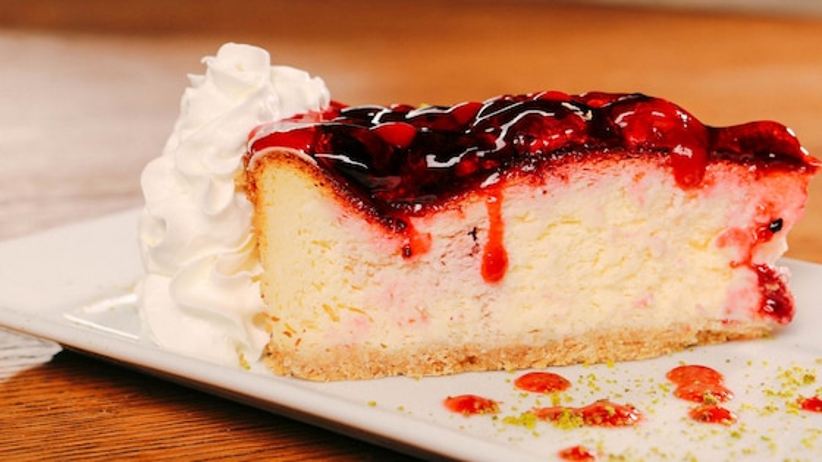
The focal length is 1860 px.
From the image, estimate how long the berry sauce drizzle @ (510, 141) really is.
~11.4 centimetres
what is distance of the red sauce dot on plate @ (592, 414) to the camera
~35.7 centimetres
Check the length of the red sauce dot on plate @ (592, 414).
~2.1 centimetres
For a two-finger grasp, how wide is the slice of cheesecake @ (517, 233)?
~5.7 centimetres
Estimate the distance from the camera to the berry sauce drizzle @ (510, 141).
~38.8 centimetres
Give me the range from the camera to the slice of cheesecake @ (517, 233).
~39.3 centimetres
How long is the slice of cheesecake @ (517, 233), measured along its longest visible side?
~11.4 centimetres
